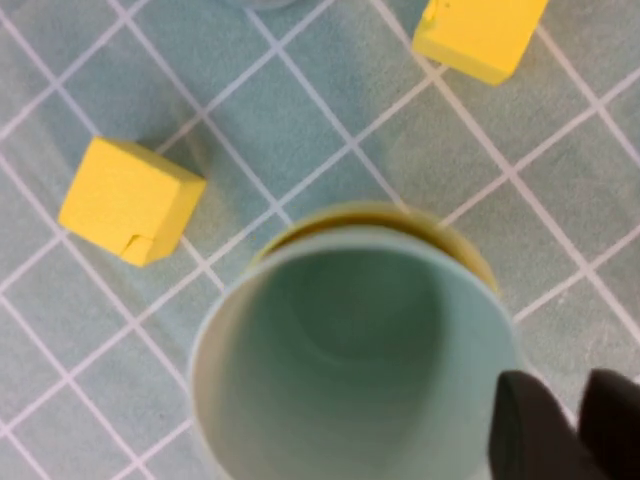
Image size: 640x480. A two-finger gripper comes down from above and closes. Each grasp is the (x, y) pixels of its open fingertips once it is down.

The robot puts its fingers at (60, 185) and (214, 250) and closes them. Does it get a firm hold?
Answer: Yes

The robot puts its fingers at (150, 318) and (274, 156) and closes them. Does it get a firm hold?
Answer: No

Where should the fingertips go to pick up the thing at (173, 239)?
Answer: [[143, 285], [175, 122]]

